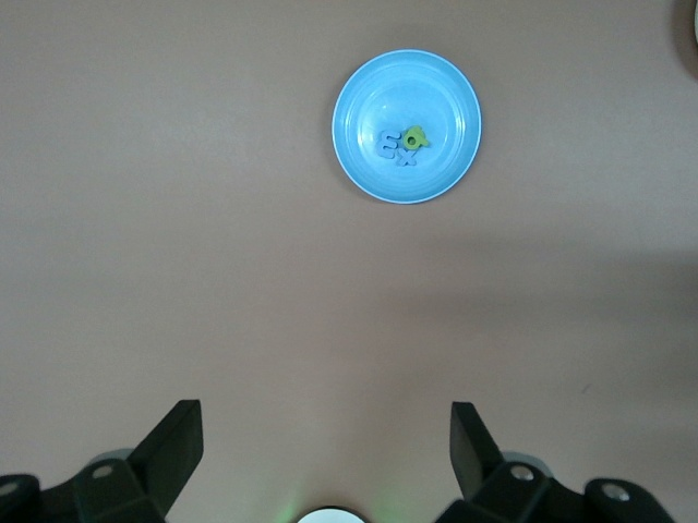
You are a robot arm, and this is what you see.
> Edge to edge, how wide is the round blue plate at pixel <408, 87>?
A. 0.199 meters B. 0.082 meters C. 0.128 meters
A
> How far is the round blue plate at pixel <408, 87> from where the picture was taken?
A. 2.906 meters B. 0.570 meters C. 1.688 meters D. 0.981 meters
B
